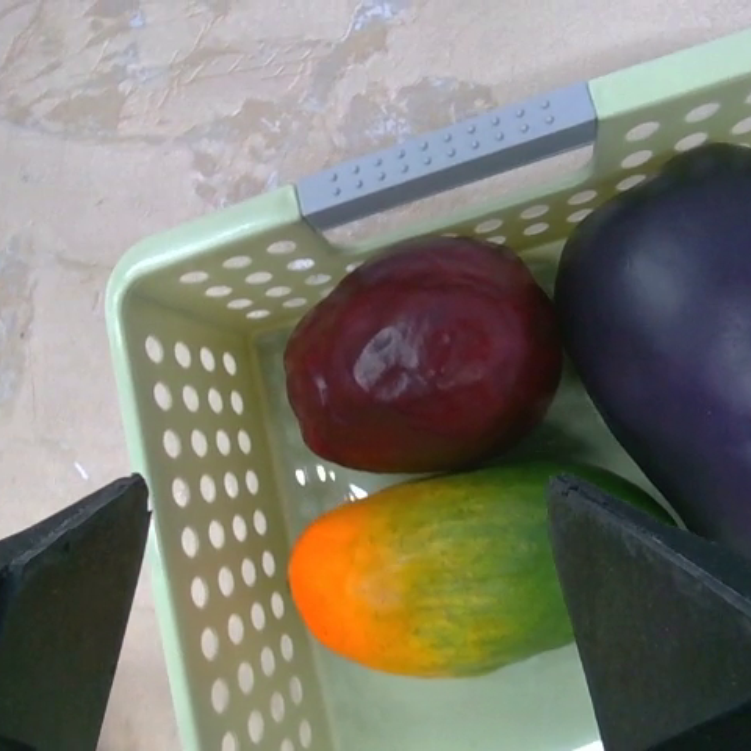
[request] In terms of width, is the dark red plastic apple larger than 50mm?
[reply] Yes.
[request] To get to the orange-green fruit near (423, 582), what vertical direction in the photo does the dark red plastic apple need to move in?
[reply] Down.
